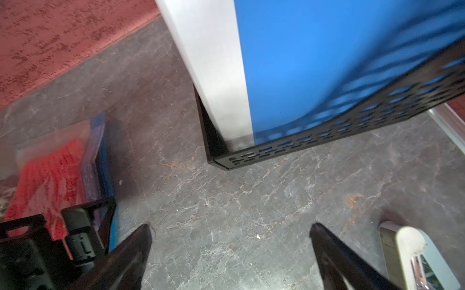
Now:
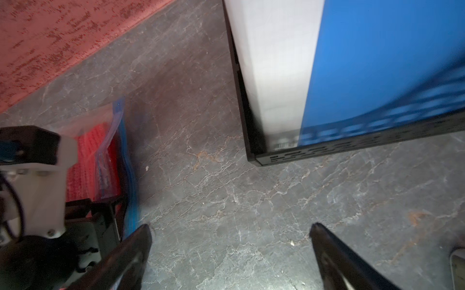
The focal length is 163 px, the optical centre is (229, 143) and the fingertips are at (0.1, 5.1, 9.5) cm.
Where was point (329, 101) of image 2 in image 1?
[268, 109]
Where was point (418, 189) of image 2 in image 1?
[352, 177]
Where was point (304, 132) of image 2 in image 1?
[257, 136]
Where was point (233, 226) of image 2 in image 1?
[205, 228]
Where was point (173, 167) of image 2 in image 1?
[147, 179]
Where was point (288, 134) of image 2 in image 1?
[244, 139]
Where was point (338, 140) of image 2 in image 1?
[282, 141]
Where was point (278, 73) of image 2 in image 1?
[221, 88]
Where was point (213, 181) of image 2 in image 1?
[186, 188]
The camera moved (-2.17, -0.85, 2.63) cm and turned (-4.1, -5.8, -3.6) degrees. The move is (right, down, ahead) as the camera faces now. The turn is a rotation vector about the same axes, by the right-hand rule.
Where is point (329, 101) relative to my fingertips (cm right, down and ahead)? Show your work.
In image 1: (268, 109)
Lens distortion: small
Without the rotation = (268, 109) rotated by (4.1, 5.8, 3.6) degrees = (289, 99)
Disparity in x = 289 - 329 = -40 px
Pixels from centre = 289 - 229 = 60 px
Depth = (focal length * move right - pixels from centre * move ahead) / disparity = (163 * (-2.17) - 60 * 2.63) / (-40) = (-353.71 - 157.8) / (-40) = -511.51 / (-40) = 12.8 cm
Right of the camera ~ 7.8 cm
Down from the camera ~ -3.0 cm
From the fingertips = (right, down, depth) - fingertips = (7.8, -3.0, 12.8) - (0.1, 5.1, 9.5) = (7.7, -8.1, 3.3) cm
Is that point where the fingertips would close? no
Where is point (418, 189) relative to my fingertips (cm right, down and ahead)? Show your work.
In image 1: (352, 177)
Lens distortion: small
Without the rotation = (352, 177) rotated by (4.1, 5.8, 3.6) degrees = (376, 176)
Disparity in x = 376 - 418 = -42 px
Pixels from centre = 376 - 229 = 147 px
Depth = (focal length * move right - pixels from centre * move ahead) / disparity = (163 * (-2.17) - 147 * 2.63) / (-42) = (-353.71 - 386.61) / (-42) = -740.32 / (-42) = 17.6 cm
Right of the camera ~ 20.4 cm
Down from the camera ~ 4.6 cm
From the fingertips = (right, down, depth) - fingertips = (20.4, 4.6, 17.6) - (0.1, 5.1, 9.5) = (20.3, -0.5, 8.1) cm
Is that point where the fingertips would close? no
